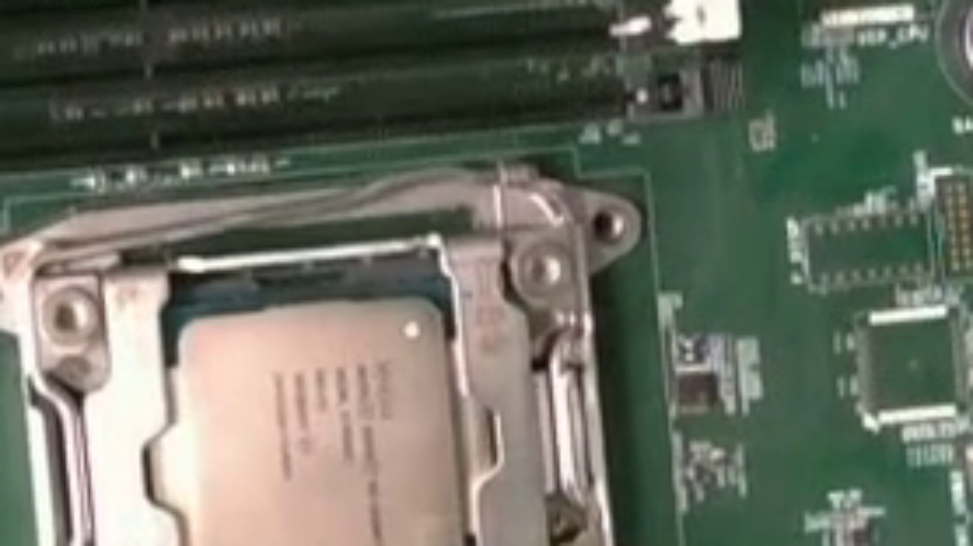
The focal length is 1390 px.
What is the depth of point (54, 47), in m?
0.205
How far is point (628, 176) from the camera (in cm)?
21.1
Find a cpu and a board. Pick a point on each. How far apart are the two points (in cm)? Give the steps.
Cpu: at (337, 456), depth ≈ 19.9 cm
Board: at (911, 320), depth ≈ 21.3 cm
Offset across the image ≈ 9.1 cm
Depth offset = 21.3 − 19.9 = 1.4 cm
Straight-line distance = √(offset across the image² + depth offset²) = √(9.1² + 1.4²) = 9.2 cm
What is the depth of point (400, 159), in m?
0.208
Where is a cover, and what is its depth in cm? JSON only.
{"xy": [523, 320], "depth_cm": 20.2}
